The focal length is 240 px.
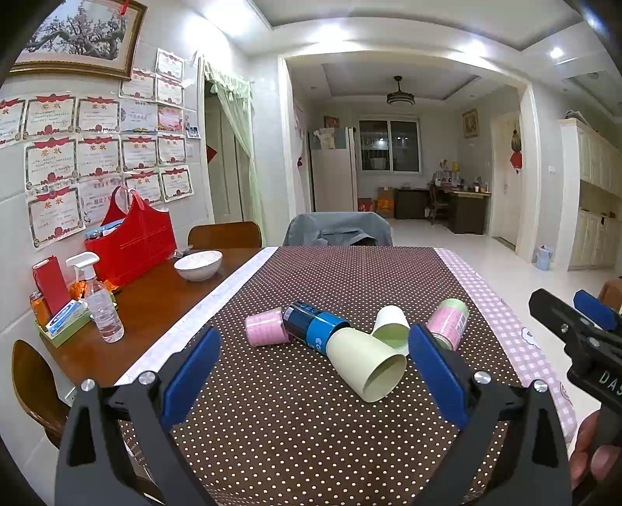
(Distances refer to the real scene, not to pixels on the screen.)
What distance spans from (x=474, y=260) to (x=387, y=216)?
8.160ft

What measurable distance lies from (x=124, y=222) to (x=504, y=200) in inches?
181.67

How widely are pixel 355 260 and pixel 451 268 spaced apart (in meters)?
0.315

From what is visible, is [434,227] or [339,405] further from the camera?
[434,227]

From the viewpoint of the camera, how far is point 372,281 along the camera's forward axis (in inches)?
24.67

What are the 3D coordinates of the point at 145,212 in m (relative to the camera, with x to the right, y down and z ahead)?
(-0.686, -0.197, 0.795)

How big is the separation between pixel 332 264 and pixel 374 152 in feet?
15.578

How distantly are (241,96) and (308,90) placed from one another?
2124 millimetres

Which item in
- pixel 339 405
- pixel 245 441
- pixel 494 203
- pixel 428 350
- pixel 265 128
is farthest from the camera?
pixel 494 203

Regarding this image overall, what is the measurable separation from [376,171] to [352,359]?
514.0 centimetres

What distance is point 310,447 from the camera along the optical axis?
8.72 inches

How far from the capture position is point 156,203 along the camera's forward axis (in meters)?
1.088

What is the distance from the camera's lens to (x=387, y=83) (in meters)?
3.205

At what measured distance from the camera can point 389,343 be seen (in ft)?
1.197

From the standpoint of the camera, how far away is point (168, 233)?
955mm

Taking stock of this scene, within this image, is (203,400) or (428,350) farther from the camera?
(203,400)

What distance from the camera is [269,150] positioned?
7.612ft

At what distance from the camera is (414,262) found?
72.9 centimetres

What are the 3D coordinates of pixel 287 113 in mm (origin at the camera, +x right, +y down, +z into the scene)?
(-265, -1557, 2194)

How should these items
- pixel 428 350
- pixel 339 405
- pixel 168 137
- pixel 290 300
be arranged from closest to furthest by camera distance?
pixel 428 350 < pixel 339 405 < pixel 290 300 < pixel 168 137

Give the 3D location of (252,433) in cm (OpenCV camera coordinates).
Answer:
(-7.6, 21.9, 24.2)

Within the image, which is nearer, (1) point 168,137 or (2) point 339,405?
(2) point 339,405

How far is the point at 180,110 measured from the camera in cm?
115.4
